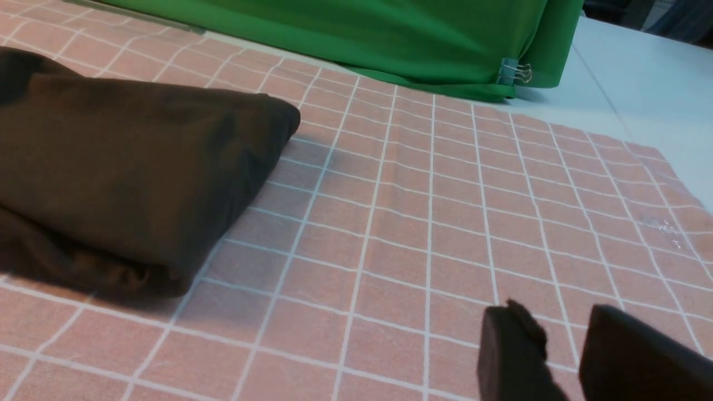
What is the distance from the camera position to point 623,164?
58.1cm

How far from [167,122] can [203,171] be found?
7.0 centimetres

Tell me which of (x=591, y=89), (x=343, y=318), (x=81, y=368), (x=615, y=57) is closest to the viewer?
(x=81, y=368)

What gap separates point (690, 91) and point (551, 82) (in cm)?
36.2

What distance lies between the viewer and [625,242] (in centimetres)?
44.8

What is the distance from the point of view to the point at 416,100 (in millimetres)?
608

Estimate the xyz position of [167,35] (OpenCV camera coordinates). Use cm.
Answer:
(-23.5, -20.6, 59.8)

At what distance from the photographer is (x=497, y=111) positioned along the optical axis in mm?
630

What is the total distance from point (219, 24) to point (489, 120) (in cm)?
36.0

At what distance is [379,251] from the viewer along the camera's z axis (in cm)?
37.0

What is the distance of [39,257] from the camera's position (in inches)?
10.83

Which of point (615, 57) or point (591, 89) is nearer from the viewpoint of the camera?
point (591, 89)

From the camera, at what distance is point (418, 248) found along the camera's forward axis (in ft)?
1.25

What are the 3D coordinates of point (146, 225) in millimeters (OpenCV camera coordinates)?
(-122, 9, 280)

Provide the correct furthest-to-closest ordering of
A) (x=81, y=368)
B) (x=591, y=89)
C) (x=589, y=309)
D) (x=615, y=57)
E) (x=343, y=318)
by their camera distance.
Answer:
(x=615, y=57), (x=591, y=89), (x=589, y=309), (x=343, y=318), (x=81, y=368)

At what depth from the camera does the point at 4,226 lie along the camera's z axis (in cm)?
27.4

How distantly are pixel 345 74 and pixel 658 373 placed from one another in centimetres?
58.1

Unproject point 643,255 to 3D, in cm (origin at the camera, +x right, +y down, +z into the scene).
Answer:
(23.7, 4.0, 43.6)

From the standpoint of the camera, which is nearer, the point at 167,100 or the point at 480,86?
the point at 167,100

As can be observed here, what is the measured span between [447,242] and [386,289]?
0.08 m

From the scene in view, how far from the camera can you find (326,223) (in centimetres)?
38.3

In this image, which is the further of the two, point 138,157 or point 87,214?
point 138,157

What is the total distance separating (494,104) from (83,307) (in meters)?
0.53
